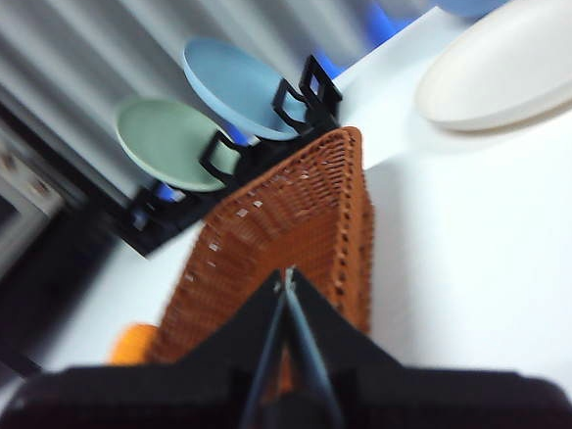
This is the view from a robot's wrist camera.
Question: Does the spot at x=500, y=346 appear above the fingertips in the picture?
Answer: No.

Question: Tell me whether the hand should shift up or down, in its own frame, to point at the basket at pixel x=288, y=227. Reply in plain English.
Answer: In the gripper frame, pointing straight at the basket at pixel x=288, y=227 requires the gripper to move down.

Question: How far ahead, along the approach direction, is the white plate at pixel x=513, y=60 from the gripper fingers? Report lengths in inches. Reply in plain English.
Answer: Looking down the gripper's axis, the fingertips are behind the white plate at pixel x=513, y=60 by 12.3 in.

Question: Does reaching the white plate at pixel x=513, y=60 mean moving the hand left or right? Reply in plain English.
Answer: With the gripper as reference, the white plate at pixel x=513, y=60 sits to the right.

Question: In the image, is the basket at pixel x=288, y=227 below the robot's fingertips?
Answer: No.

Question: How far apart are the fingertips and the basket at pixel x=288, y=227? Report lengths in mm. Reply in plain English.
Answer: Right now, the basket at pixel x=288, y=227 is 316 mm from the gripper tips.

